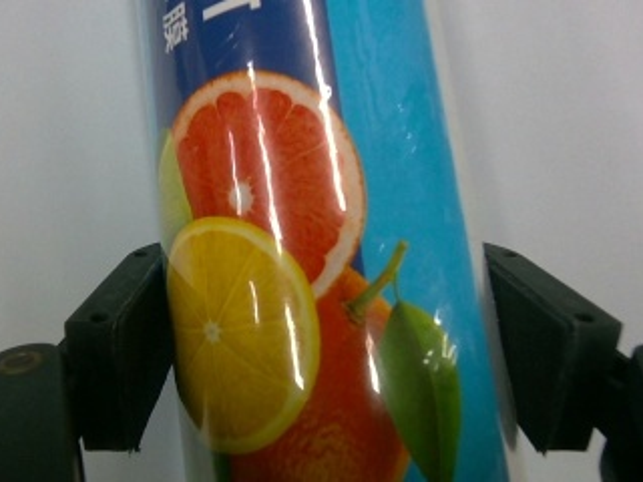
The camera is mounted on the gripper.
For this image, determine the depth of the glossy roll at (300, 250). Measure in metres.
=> 0.064 metres
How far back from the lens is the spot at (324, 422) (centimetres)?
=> 6.3 centimetres
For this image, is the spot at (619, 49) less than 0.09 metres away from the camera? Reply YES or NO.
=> NO
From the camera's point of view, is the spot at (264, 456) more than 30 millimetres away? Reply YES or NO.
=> YES
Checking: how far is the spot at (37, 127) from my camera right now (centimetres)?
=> 10.6 centimetres
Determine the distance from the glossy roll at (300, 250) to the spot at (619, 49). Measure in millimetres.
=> 131 millimetres
